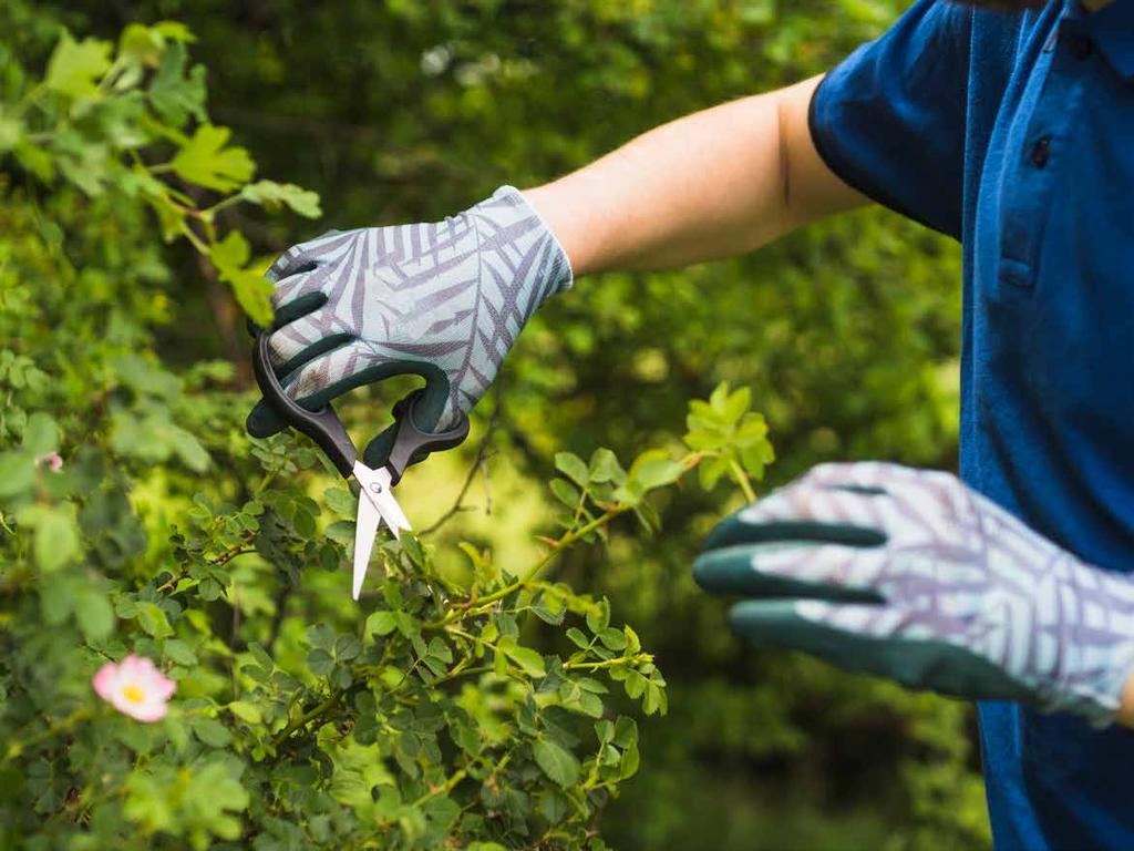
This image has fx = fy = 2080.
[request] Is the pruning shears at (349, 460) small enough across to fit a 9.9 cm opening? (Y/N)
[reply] Y
